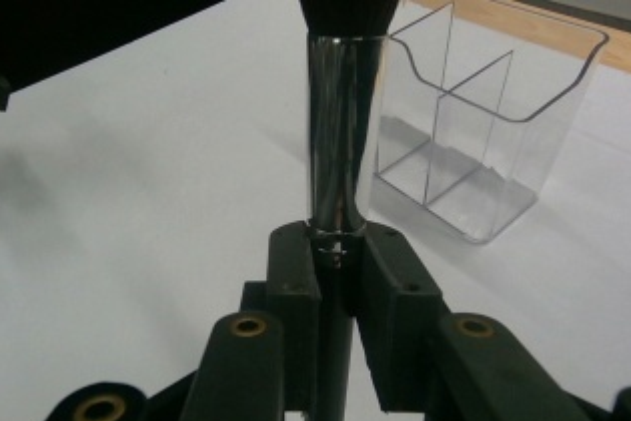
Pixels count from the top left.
true width of the silver ferrule (mm)	13
length estimate for the silver ferrule (mm)	43
farther from viewpoint the silver ferrule vs the organizer	organizer
